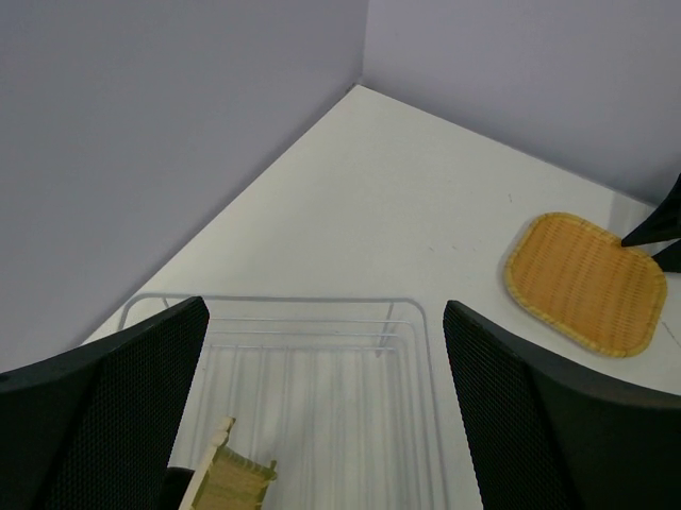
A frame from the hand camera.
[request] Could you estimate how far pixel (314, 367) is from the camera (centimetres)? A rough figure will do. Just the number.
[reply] 51
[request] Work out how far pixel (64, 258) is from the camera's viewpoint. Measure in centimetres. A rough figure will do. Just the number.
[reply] 43
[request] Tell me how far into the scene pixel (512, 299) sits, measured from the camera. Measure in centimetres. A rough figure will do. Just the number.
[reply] 58
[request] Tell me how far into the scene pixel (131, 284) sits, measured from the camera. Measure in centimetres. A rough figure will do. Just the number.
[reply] 54
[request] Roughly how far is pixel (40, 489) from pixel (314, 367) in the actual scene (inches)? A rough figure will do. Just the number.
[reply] 18
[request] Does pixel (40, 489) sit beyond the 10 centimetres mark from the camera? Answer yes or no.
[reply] no
